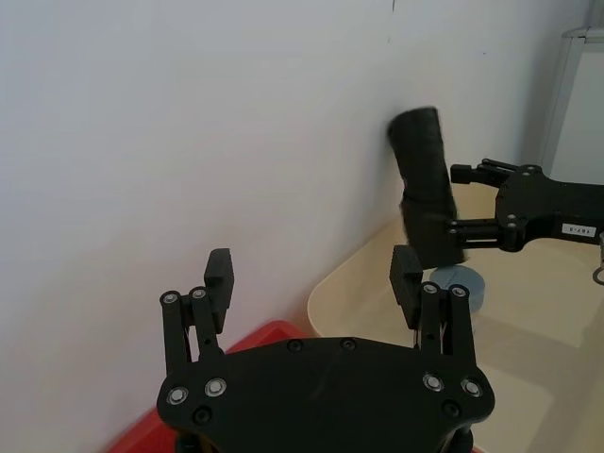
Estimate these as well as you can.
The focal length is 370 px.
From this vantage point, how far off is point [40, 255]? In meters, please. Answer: 0.197 m
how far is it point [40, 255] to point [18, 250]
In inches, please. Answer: 0.4 in
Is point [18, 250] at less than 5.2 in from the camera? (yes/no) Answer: No
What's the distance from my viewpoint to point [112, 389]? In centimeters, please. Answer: 25.2 cm
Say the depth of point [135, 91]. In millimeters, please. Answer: 200 mm
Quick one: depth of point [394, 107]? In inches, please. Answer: 14.6 in
